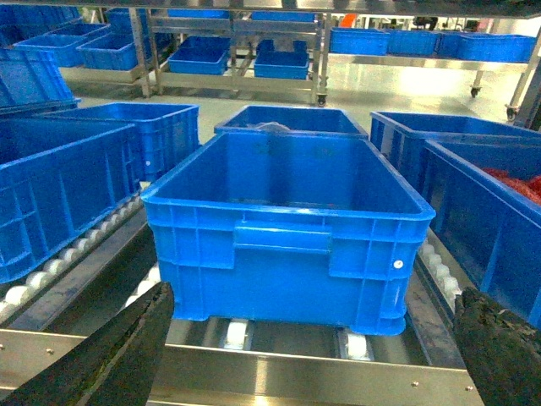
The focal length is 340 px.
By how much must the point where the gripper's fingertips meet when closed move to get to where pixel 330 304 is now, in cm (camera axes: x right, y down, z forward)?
(5.5, 9.1, 30.1)

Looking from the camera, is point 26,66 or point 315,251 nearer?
point 315,251

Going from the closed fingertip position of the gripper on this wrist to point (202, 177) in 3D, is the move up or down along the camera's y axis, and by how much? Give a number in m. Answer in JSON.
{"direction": "up", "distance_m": 0.079}

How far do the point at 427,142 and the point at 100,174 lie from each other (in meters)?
0.689

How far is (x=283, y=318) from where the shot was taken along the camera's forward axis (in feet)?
1.368

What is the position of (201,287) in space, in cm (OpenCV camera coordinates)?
(-9.0, 9.2, 40.1)

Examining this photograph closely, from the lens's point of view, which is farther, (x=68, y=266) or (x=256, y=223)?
(x=68, y=266)

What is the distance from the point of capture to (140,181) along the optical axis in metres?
0.878

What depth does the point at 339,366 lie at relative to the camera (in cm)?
35.2

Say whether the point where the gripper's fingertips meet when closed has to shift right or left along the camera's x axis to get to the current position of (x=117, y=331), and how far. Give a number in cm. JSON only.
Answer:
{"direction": "left", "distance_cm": 4.4}

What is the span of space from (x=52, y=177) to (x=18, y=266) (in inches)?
5.65

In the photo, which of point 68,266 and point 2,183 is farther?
point 68,266

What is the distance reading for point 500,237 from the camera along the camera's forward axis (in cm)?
46.1

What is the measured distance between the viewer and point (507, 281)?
0.449 metres

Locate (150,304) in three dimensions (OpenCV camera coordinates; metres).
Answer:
(-0.032, 0.024, 0.085)

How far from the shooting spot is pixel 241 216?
0.358m

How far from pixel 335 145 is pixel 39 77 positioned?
97.0 centimetres

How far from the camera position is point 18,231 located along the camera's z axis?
0.476 metres

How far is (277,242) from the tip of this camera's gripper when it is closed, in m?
0.252

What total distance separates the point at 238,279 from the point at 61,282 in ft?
0.839

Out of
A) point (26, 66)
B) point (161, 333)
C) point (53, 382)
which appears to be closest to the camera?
point (53, 382)

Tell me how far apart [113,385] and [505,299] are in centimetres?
52.2

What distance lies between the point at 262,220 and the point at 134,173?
1.856 ft

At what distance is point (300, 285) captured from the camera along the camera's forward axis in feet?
1.286

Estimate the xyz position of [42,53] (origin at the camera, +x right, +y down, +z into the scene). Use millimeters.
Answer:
(-737, -492, 1054)

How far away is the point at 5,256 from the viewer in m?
0.463

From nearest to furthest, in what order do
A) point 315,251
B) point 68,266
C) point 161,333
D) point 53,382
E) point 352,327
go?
point 53,382
point 161,333
point 315,251
point 352,327
point 68,266
